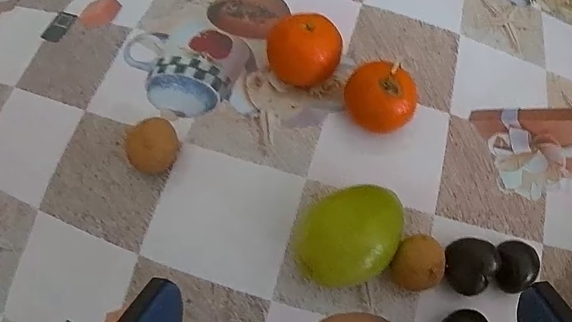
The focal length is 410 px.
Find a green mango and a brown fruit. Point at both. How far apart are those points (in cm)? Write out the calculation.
Green mango: at (348, 235), depth ≈ 15.6 cm
Brown fruit: at (151, 146), depth ≈ 17.0 cm
Difference in the image plane ≈ 9.7 cm
Depth difference = 17.0 - 15.6 = 1.4 cm
Straight-line distance = √(difference in the image plane² + depth difference²) = √(9.7² + 1.4²) = 9.8 cm
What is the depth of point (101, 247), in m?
0.167
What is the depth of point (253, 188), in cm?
19.2
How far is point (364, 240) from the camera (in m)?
0.157
